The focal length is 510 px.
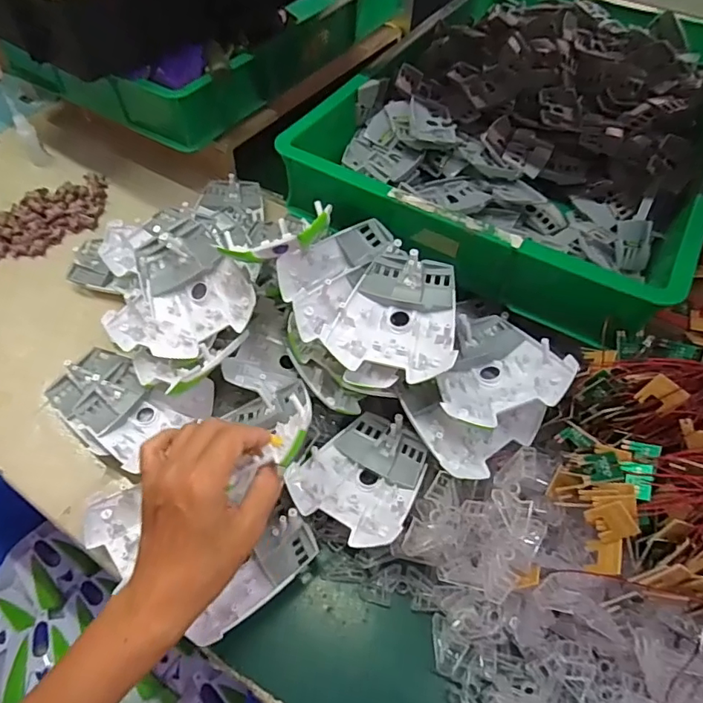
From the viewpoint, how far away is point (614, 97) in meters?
0.596

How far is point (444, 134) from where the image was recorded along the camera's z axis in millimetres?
513

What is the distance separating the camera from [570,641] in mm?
363

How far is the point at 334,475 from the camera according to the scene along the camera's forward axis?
423 millimetres

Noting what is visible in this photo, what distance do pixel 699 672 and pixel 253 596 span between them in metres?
0.309

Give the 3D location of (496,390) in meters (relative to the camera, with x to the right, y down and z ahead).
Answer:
(0.115, 0.031, 0.402)

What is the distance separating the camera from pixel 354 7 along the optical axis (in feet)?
2.496

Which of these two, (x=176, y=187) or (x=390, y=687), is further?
(x=176, y=187)

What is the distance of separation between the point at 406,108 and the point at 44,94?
620 millimetres

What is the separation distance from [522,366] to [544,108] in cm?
33.3

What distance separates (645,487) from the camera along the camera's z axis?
0.337m

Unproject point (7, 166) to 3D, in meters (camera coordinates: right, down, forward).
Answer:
(-0.478, -0.258, 0.706)

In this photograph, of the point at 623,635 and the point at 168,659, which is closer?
the point at 623,635

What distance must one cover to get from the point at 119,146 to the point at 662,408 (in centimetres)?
74.9

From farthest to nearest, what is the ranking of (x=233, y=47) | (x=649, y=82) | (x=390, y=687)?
(x=233, y=47), (x=649, y=82), (x=390, y=687)

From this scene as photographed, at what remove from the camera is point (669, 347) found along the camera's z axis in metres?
0.413

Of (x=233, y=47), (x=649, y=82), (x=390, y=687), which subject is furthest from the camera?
(x=233, y=47)

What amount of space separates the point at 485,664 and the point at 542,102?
560mm

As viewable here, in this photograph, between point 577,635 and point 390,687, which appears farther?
point 390,687

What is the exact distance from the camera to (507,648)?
0.377m

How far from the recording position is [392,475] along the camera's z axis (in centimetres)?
41.3

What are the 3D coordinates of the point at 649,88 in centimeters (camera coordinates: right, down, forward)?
(34.7, -30.6, 59.1)

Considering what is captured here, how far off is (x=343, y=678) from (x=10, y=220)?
65.1 cm
